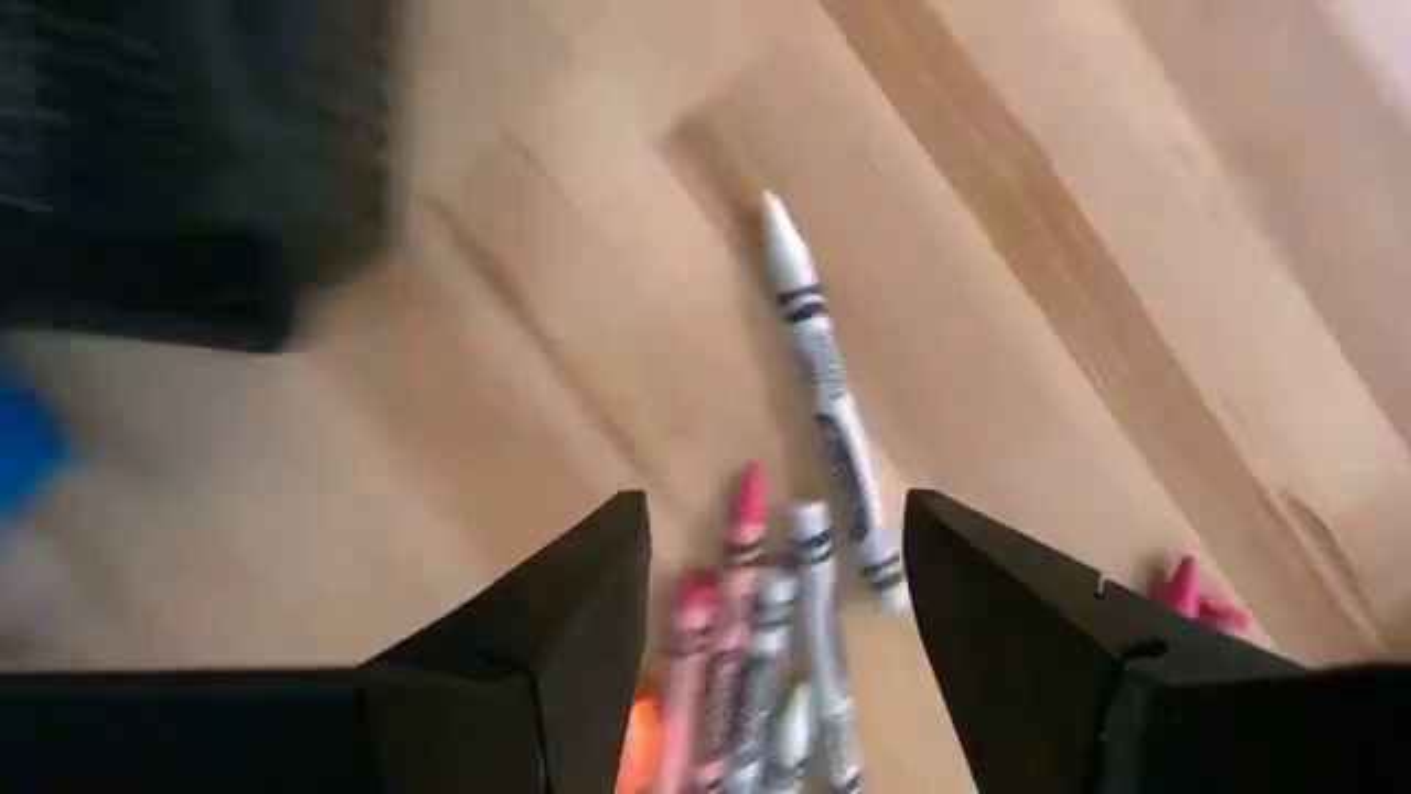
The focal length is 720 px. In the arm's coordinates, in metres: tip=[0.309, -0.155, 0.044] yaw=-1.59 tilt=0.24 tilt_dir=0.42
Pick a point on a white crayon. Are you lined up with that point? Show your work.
White crayon: pixel (796, 720)
Spot straight below the gripper: (790, 448)
Gap right in the picture: about 0.002 m
Gap up in the picture: about -0.066 m
Picture right, in the arm's axes = (cos(yaw), sin(yaw)) = (cos(-1.59), sin(-1.59)) = (-0.019, -1.000)
Picture up, in the arm's axes = (-sin(yaw), cos(yaw)) = (1.000, -0.019)
Move = gap right * picture right + gap up * picture up = 0.002 * (-0.019, -1.000) + (-0.066) * (1.000, -0.019) = (-0.066, -0.001) m
Target = tip + move = (0.309, -0.155) + (-0.066, -0.001) = (0.243, -0.156) m
Distance to move = sqrt((-0.066)^2 + (-0.001)^2) = 0.066 m
Lined up (within 0.02 m)? 0.066 >= 0.02, so no
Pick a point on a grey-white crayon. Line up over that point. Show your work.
Grey-white crayon: pixel (785, 250)
Spot straight below the gripper: (790, 448)
Gap right in the picture: about -0.002 m
Gap up in the picture: about 0.042 m
Picture right, in the arm's axes = (cos(yaw), sin(yaw)) = (cos(-1.59), sin(-1.59)) = (-0.019, -1.000)
Picture up, in the arm's axes = (-sin(yaw), cos(yaw)) = (1.000, -0.019)
Move = gap right * picture right + gap up * picture up = -0.002 * (-0.019, -1.000) + 0.042 * (1.000, -0.019) = (0.042, 0.001) m
Target = tip + move = (0.309, -0.155) + (0.042, 0.001) = (0.351, -0.154) m
Distance to move = sqrt(0.042^2 + 0.001^2) = 0.042 m
Lined up before moving (within 0.02 m)? 0.042 >= 0.02, so no
